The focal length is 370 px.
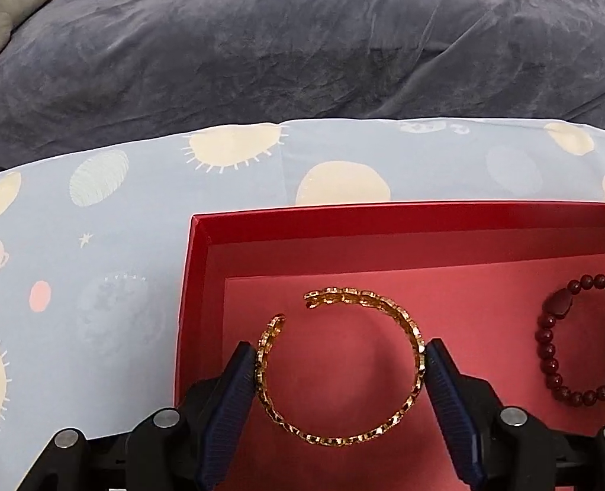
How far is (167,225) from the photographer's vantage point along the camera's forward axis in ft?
0.617

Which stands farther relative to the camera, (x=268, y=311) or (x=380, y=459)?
(x=268, y=311)

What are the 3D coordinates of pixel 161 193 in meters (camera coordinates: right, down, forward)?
(-0.082, -0.030, 0.199)

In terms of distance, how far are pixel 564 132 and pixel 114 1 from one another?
0.762 m

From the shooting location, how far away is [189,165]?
8.24 inches

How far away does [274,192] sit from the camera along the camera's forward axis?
0.195 m

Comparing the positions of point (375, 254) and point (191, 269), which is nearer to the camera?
point (191, 269)

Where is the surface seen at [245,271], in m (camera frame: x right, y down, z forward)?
(-0.026, 0.012, 0.162)

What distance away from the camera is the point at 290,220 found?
133 millimetres

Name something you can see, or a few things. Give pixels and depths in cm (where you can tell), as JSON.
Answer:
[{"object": "open gold chain bangle", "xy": [344, 370]}, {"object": "pale blue cloth", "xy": [12, 281]}, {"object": "bead bracelet", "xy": [586, 341]}, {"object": "shallow red box", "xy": [208, 281], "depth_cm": 13.9}, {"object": "blue-grey blanket", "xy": [338, 15], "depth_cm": 50.4}]

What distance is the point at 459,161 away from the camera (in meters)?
0.204

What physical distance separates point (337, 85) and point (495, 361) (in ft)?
1.873

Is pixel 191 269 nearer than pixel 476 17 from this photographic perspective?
Yes

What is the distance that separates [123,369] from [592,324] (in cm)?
23.6

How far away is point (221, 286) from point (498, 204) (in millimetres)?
122

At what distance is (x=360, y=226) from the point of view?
13.9cm

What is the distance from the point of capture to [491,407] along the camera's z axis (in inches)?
2.86

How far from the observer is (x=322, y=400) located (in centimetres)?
13.8
